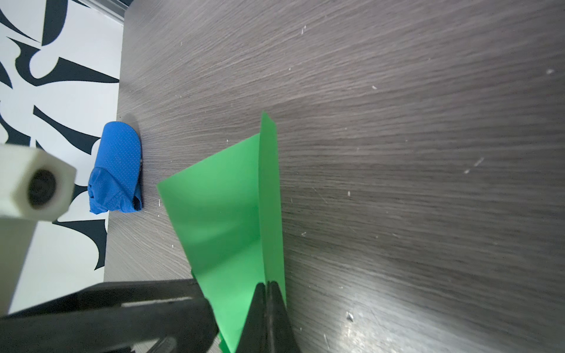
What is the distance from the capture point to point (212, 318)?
0.258ft

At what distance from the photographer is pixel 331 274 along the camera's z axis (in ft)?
0.428

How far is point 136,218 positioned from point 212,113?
9.49 inches

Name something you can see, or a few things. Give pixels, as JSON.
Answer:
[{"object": "paper plane", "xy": [226, 214]}]

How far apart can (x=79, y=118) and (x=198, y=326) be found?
0.582 metres

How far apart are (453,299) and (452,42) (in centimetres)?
12.0

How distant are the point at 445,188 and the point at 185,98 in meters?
0.278

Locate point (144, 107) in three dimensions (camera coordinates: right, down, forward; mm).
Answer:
(-220, -115, 344)

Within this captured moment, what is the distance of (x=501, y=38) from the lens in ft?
0.297

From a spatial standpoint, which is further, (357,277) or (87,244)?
(87,244)

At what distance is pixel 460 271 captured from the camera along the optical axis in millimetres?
94

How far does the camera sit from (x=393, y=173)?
0.113m

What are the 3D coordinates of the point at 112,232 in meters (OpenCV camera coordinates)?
(-0.334, 0.108, 0.417)

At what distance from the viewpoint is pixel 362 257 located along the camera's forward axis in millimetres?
120

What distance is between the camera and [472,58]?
0.314 feet

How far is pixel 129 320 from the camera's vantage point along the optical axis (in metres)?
0.069

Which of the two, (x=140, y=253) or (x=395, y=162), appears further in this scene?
(x=140, y=253)
